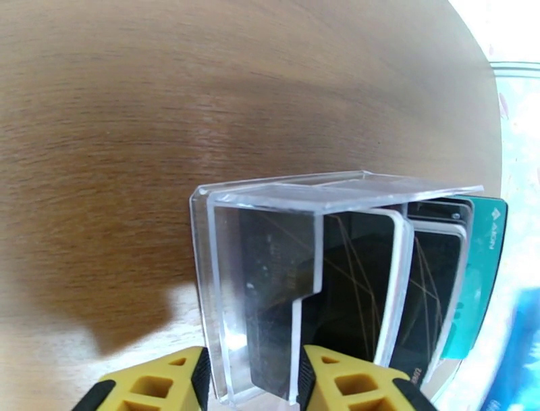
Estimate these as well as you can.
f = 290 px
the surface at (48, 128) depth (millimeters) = 66
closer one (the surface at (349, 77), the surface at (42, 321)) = surface at (42, 321)
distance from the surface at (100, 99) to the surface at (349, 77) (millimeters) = 112
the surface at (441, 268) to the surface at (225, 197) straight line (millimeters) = 74
